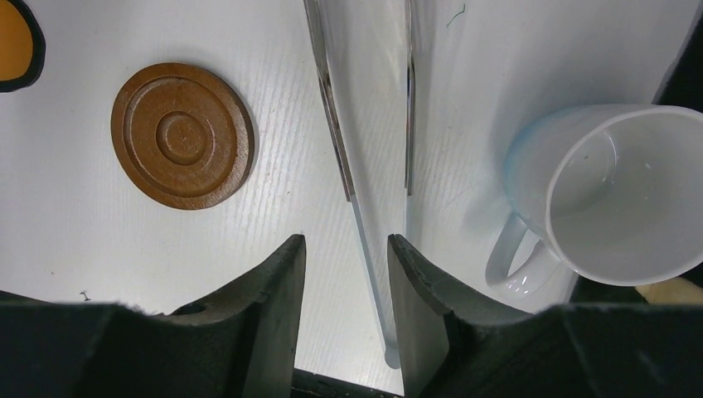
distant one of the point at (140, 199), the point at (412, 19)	the point at (140, 199)
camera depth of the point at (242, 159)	10.4 inches
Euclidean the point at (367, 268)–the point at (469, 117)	5.4 inches
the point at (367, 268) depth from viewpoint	11.3 inches
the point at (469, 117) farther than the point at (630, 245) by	2.0 inches
